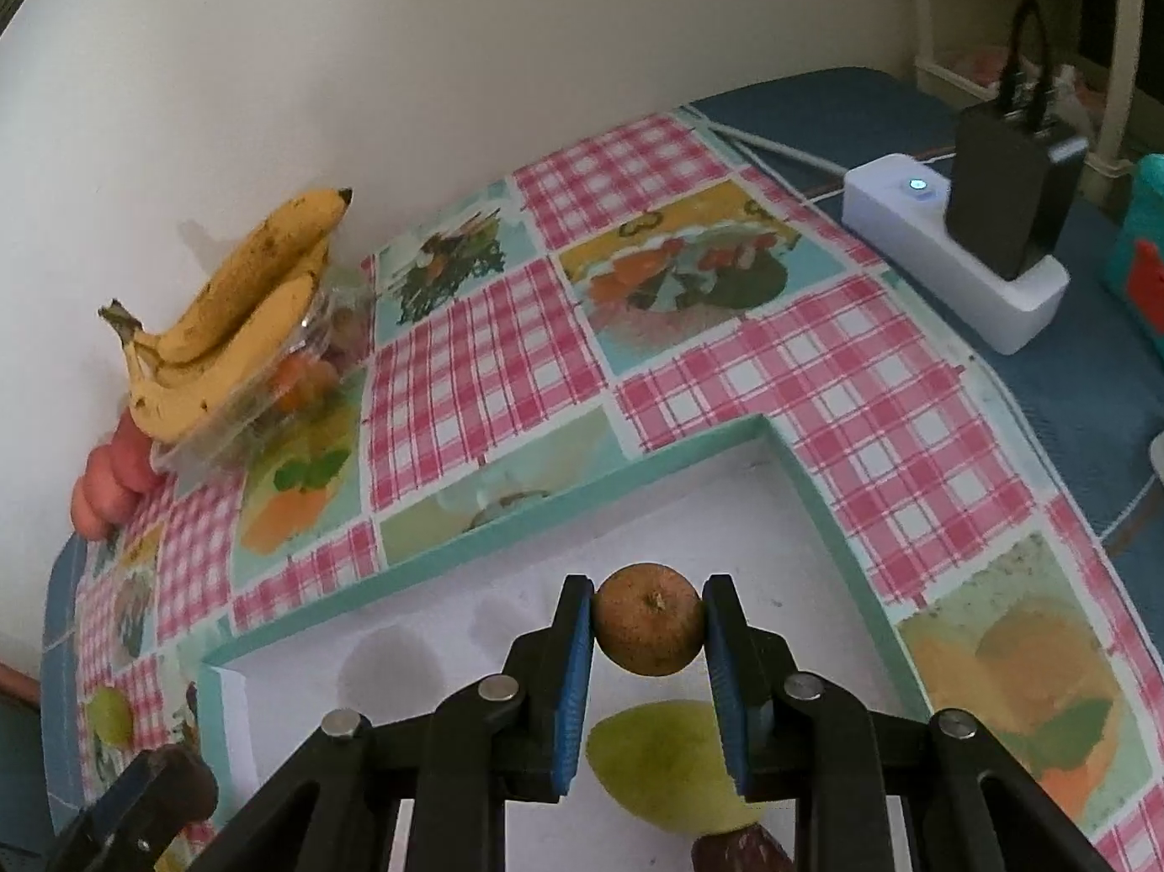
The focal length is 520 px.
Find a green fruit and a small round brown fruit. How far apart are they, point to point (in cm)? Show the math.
Green fruit: pixel (670, 763), depth ≈ 11.0 cm
Small round brown fruit: pixel (649, 629), depth ≈ 10.2 cm
Gap in the image plane ≈ 4.0 cm
Depth gap = 11.0 - 10.2 = 0.8 cm
Distance = sqrt(gap in the image plane^2 + depth gap^2) = sqrt(4.0^2 + 0.8^2) = 4.1 cm
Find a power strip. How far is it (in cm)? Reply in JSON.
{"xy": [956, 259], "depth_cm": 17.2}
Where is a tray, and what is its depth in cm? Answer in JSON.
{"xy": [493, 536], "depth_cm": 16.5}
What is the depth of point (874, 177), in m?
0.203
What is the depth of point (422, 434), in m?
0.222
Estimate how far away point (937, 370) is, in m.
0.172
